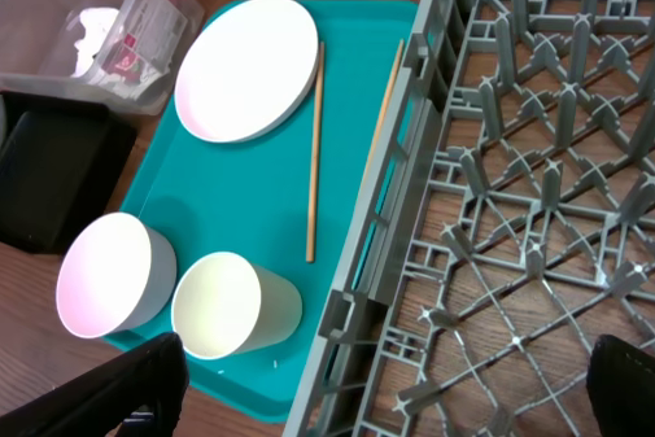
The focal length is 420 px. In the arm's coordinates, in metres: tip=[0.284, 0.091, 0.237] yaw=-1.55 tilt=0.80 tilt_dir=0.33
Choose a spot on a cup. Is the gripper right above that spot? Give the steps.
Cup: pixel (234, 307)
Spot straight below the gripper: (483, 347)
Offset right in the picture: about -0.167 m
Offset up in the picture: about 0.025 m
Picture right, in the arm's axes = (cos(yaw), sin(yaw)) = (cos(-1.55), sin(-1.55)) = (0.021, -1.000)
Picture up, in the arm's axes = (-sin(yaw), cos(yaw)) = (1.000, 0.021)
Move = offset right * picture right + offset up * picture up = -0.167 * (0.021, -1.000) + 0.025 * (1.000, 0.021) = (0.021, 0.168) m
New position = tip + move = (0.284, 0.091) + (0.021, 0.168) = (0.305, 0.259) m
Length of the move = sqrt(0.021^2 + 0.168^2) = 0.169 m
Lined up (within 0.02 m)? 0.169 >= 0.02, so no
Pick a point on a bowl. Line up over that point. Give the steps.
Bowl: pixel (110, 282)
Spot straight below the gripper: (483, 347)
Offset right in the picture: about -0.375 m
Offset up in the picture: about 0.060 m
Picture right, in the arm's axes = (cos(yaw), sin(yaw)) = (cos(-1.55), sin(-1.55)) = (0.021, -1.000)
Picture up, in the arm's axes = (-sin(yaw), cos(yaw)) = (1.000, 0.021)
Move = offset right * picture right + offset up * picture up = -0.375 * (0.021, -1.000) + 0.060 * (1.000, 0.021) = (0.052, 0.376) m
New position = tip + move = (0.284, 0.091) + (0.052, 0.376) = (0.336, 0.467) m
Length of the move = sqrt(0.052^2 + 0.376^2) = 0.380 m
Lined up to begin with (within 0.02 m)? 0.380 >= 0.02, so no
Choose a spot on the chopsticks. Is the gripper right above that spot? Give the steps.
Chopsticks: pixel (314, 152)
Spot straight below the gripper: (483, 347)
Offset right in the picture: about -0.151 m
Offset up in the picture: about 0.180 m
Picture right, in the arm's axes = (cos(yaw), sin(yaw)) = (cos(-1.55), sin(-1.55)) = (0.021, -1.000)
Picture up, in the arm's axes = (-sin(yaw), cos(yaw)) = (1.000, 0.021)
Move = offset right * picture right + offset up * picture up = -0.151 * (0.021, -1.000) + 0.180 * (1.000, 0.021) = (0.177, 0.155) m
New position = tip + move = (0.284, 0.091) + (0.177, 0.155) = (0.461, 0.246) m
Length of the move = sqrt(0.177^2 + 0.155^2) = 0.235 m
Lined up (within 0.02 m)? 0.235 >= 0.02, so no
